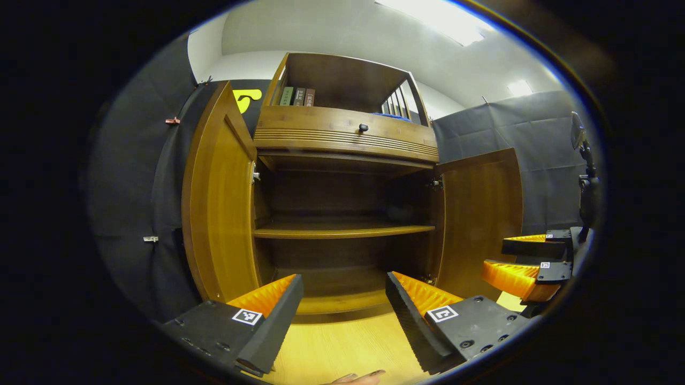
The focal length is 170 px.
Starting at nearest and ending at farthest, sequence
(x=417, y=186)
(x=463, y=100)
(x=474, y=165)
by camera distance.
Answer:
(x=474, y=165), (x=417, y=186), (x=463, y=100)

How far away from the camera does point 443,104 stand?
1866 millimetres

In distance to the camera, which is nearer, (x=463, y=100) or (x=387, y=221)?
(x=387, y=221)

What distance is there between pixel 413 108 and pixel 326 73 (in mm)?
1019

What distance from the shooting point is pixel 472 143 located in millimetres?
1002

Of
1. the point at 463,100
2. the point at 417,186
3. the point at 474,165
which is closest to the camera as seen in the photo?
the point at 474,165

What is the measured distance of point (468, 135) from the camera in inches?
40.28

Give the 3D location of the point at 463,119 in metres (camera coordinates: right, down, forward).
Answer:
(1.041, -0.732, 1.042)

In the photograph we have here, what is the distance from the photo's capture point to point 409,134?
495 mm

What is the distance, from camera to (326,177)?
2.530 feet

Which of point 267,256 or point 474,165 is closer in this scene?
point 474,165

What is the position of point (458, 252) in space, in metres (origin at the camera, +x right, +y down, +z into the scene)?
(0.361, 0.200, 0.408)

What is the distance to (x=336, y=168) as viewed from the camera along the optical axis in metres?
0.62

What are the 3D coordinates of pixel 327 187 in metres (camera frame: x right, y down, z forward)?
(-0.063, -0.040, 0.771)

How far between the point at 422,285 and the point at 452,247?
443 mm

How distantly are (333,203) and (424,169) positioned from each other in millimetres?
427

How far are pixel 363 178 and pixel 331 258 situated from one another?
460 millimetres

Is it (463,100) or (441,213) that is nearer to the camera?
(441,213)

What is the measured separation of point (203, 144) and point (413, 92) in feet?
2.75

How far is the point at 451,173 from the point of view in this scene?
17.84 inches

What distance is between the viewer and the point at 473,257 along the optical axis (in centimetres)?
37.3

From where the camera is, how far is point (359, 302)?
48.2cm

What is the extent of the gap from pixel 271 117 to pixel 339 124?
0.631 feet
